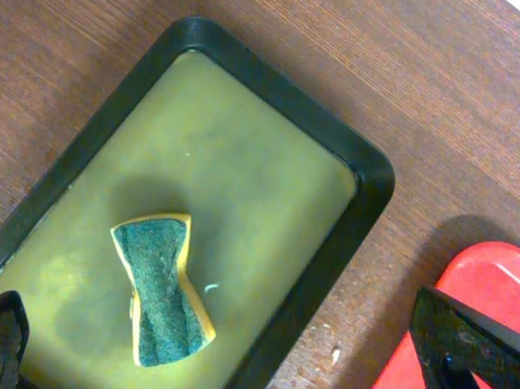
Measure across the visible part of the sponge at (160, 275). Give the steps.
Real span ≈ 9.2 cm
Endpoints: (150, 216), (176, 360)
Span in pixels = √((176 - 150)² + (360 - 216)²) = 146 px
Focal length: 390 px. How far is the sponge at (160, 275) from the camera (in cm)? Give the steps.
Distance = focal length · real span / span in pixels = 390 · 9.2 / 146 = 24.6 cm
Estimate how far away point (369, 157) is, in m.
0.280
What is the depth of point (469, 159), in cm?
32.8
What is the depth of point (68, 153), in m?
0.247
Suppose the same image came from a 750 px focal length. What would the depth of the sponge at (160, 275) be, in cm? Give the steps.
Distance = focal length · real span / span in pixels = 750 · 9.2 / 146 = 47.3 cm
